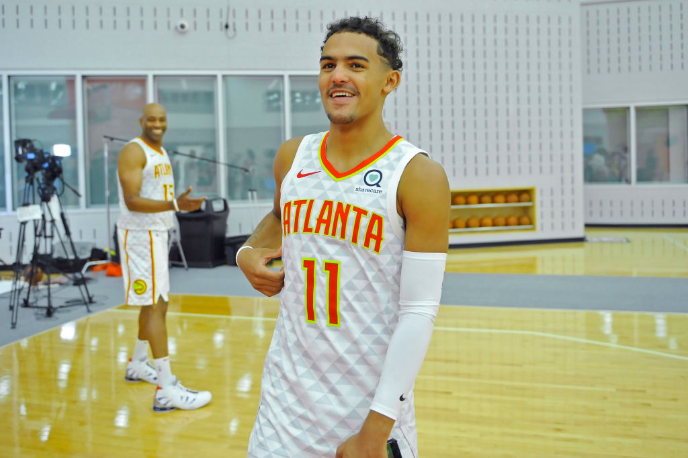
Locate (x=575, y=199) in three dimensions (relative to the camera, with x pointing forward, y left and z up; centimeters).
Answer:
(1070, -387, 50)

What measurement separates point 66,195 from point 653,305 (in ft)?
25.9

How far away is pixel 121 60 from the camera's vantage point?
9406mm

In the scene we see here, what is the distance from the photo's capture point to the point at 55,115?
9445 mm

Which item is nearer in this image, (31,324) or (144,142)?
(144,142)

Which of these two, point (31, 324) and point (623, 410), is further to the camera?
point (31, 324)

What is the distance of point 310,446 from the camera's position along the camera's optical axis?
4.70ft

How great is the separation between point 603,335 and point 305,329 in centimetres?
395

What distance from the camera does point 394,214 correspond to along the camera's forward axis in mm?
1365

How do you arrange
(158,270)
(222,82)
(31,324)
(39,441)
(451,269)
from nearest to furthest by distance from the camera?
1. (39,441)
2. (158,270)
3. (31,324)
4. (451,269)
5. (222,82)

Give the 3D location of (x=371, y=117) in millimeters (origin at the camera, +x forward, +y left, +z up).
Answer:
(1445, -63, 252)

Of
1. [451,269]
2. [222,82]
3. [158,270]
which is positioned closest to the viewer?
[158,270]

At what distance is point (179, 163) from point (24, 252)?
97.9 inches

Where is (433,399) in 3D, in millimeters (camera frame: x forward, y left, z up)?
(3547, -494, -945)

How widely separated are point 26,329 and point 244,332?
1848 millimetres

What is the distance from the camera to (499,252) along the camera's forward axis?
9.77 meters

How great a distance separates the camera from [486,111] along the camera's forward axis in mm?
10461

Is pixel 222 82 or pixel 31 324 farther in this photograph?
pixel 222 82

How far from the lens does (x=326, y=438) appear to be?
1435mm

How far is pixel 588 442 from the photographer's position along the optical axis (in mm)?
2930

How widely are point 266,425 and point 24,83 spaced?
940cm

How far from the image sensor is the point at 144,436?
3123mm

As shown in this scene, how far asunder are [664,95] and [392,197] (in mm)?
12477
